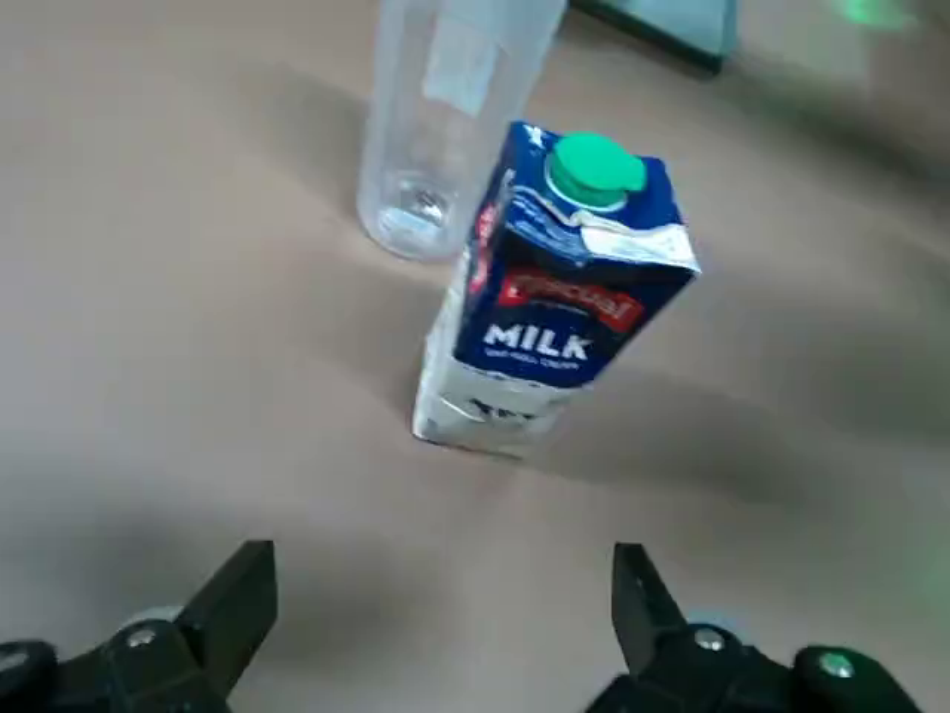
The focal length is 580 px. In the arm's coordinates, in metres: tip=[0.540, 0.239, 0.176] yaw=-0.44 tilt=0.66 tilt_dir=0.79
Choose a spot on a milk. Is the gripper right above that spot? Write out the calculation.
Milk: pixel (558, 290)
Where the gripper would land: (386, 609)
Gap right in the image ≈ 0.039 m
Gap up in the image ≈ 0.095 m
Image right, in the arm's axes = (cos(yaw), sin(yaw)) = (cos(-0.44), sin(-0.44)) = (0.905, -0.426)
Image up, in the arm's axes = (-sin(yaw), cos(yaw)) = (0.426, 0.905)
Move = gap right × image right + gap up × image up = 0.039 × (0.905, -0.426) + 0.095 × (0.426, 0.905) = (0.076, 0.069) m
Target = tip + move = (0.540, 0.239) + (0.076, 0.069) = (0.616, 0.308) m
Length of the move = √(0.076² + 0.069²) = 0.103 m
Lined up (within 0.02 m)? 0.103 ≥ 0.02, so no
